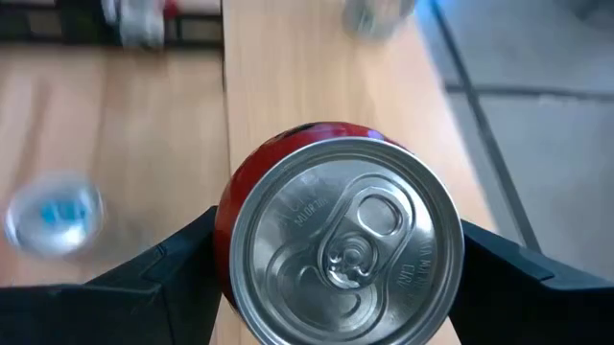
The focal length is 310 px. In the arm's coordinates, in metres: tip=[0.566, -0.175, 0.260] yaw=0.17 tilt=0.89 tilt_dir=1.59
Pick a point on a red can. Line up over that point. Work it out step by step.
Red can: pixel (341, 241)
Going straight down, the gripper lands at: (335, 222)
Gap right in the picture ≈ -0.007 m
Gap up in the picture ≈ -0.016 m
Picture right, in the arm's axes = (cos(yaw), sin(yaw)) = (cos(0.17), sin(0.17)) = (0.986, 0.169)
Picture up, in the arm's axes = (-sin(yaw), cos(yaw)) = (-0.169, 0.986)
Move = gap right × picture right + gap up × picture up = -0.007 × (0.986, 0.169) + (-0.016) × (-0.169, 0.986) = (-0.004, -0.017) m
Target = tip + move = (0.566, -0.175) + (-0.004, -0.017) = (0.562, -0.192) m
Distance to move = √((-0.004)² + (-0.017)²) = 0.017 m
Lined up before moving (within 0.02 m)? 0.017 < 0.02, so yes
